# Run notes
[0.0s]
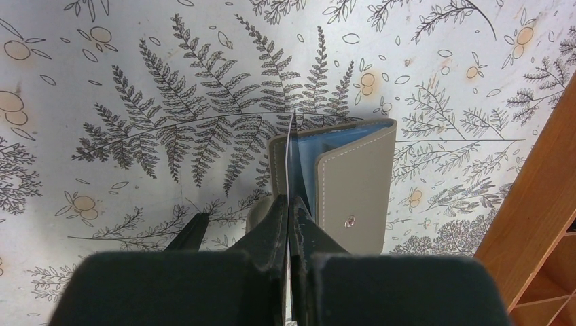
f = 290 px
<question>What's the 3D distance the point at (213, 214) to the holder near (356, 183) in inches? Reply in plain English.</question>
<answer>That's roughly 3.7 inches.</answer>
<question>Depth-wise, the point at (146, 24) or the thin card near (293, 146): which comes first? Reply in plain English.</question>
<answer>The point at (146, 24) is closer to the camera.</answer>
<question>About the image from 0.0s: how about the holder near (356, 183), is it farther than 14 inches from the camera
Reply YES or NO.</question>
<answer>NO</answer>
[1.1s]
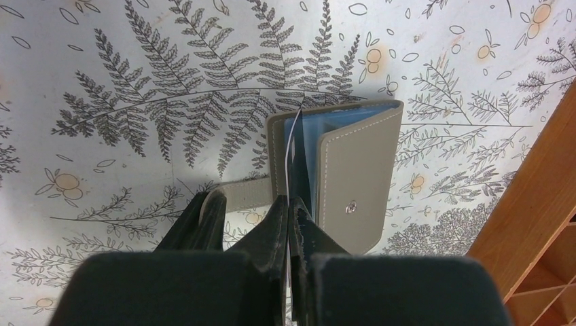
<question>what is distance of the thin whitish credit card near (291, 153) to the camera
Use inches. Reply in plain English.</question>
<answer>The depth is 6.6 inches.</answer>
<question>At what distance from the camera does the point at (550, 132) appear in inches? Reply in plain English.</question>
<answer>Maybe 9.2 inches.</answer>
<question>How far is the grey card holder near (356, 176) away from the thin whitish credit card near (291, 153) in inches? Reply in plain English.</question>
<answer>Best guess: 1.8 inches.</answer>
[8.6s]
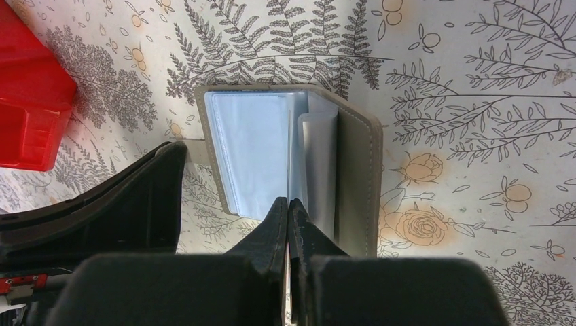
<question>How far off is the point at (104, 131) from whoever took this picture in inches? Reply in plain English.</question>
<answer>It's about 11.1 inches away.</answer>
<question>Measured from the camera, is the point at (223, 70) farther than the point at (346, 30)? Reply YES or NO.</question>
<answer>YES</answer>
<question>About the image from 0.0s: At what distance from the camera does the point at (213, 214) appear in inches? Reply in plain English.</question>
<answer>7.4 inches, roughly.</answer>
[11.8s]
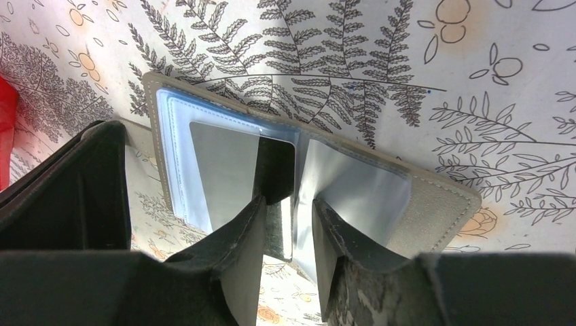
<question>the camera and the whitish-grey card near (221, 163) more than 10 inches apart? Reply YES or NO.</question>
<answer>NO</answer>
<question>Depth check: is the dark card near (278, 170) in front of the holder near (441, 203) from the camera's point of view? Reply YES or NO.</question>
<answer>NO</answer>
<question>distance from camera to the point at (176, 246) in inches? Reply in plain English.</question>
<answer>I'd estimate 10.0 inches.</answer>
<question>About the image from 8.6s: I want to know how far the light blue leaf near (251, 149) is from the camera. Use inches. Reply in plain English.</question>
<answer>It's 7.6 inches away.</answer>
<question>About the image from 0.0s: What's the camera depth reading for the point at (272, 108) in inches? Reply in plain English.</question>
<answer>About 6.6 inches from the camera.</answer>
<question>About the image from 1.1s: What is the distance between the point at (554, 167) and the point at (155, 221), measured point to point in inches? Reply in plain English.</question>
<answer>roughly 11.7 inches</answer>
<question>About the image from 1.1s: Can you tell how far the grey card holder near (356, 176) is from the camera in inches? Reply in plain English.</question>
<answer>I'd estimate 7.1 inches.</answer>
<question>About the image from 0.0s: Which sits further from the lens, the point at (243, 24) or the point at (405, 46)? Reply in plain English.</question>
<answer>That's the point at (405, 46).</answer>
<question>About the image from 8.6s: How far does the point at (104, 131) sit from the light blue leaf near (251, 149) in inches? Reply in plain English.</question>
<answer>It's about 7.1 inches.</answer>
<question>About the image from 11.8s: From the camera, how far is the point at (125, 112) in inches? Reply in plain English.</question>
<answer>About 7.0 inches.</answer>
